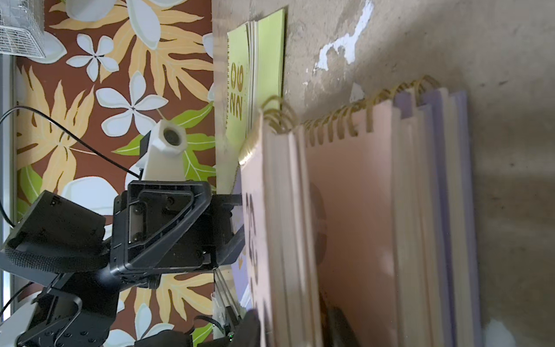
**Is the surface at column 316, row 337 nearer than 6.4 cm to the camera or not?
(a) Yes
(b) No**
(b)

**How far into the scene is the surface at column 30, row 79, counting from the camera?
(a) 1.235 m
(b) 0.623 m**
(b)

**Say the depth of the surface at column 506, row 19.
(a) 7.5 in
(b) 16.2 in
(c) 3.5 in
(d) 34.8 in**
(c)

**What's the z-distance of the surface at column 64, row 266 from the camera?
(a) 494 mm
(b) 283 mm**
(b)

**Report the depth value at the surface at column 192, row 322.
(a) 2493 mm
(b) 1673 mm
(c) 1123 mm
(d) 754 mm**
(d)

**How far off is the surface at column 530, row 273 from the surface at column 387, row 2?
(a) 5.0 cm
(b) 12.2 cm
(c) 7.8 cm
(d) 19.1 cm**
(b)

